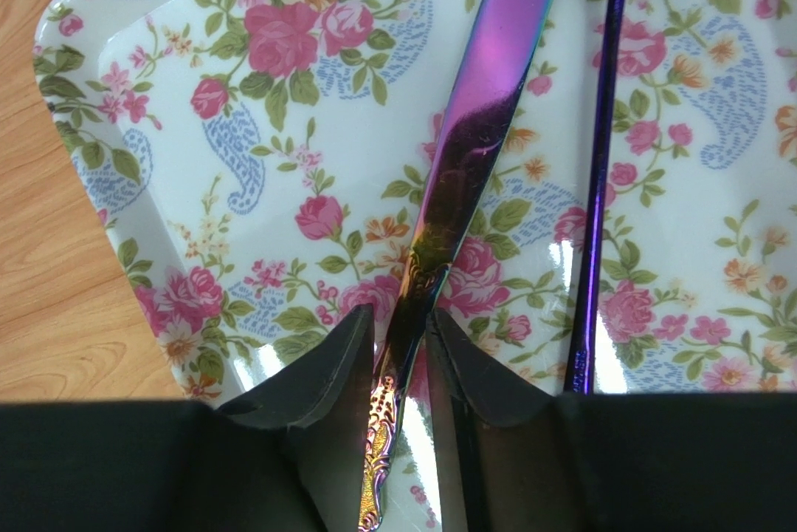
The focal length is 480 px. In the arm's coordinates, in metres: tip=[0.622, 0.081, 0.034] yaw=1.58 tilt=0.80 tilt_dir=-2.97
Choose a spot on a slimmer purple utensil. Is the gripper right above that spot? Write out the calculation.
Slimmer purple utensil: pixel (598, 199)
Where the gripper would land: (400, 319)
Error right in the image ≈ 0.058 m
Error up in the image ≈ 0.036 m
Image right, in the arm's axes = (cos(yaw), sin(yaw)) = (cos(1.58), sin(1.58)) = (-0.009, 1.000)
Image up, in the arm's axes = (-sin(yaw), cos(yaw)) = (-1.000, -0.009)
Move = error right * image right + error up * image up = 0.058 * (-0.009, 1.000) + 0.036 * (-1.000, -0.009) = (-0.037, 0.058) m
Goal = tip + move = (0.622, 0.081) + (-0.037, 0.058) = (0.585, 0.139) m
Distance to move = sqrt((-0.037)^2 + 0.058^2) = 0.069 m
Lined up (within 0.02 m)? 0.069 >= 0.02, so no
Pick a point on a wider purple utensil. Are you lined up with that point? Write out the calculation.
Wider purple utensil: pixel (468, 144)
Where the gripper would land: (400, 319)
Error right in the image ≈ 0.020 m
Error up in the image ≈ 0.053 m
Image right, in the arm's axes = (cos(yaw), sin(yaw)) = (cos(1.58), sin(1.58)) = (-0.009, 1.000)
Image up, in the arm's axes = (-sin(yaw), cos(yaw)) = (-1.000, -0.009)
Move = error right * image right + error up * image up = 0.020 * (-0.009, 1.000) + 0.053 * (-1.000, -0.009) = (-0.053, 0.020) m
Goal = tip + move = (0.622, 0.081) + (-0.053, 0.020) = (0.569, 0.101) m
Distance to move = sqrt((-0.053)^2 + 0.020^2) = 0.057 m
Lined up (within 0.02 m)? 0.057 >= 0.02, so no
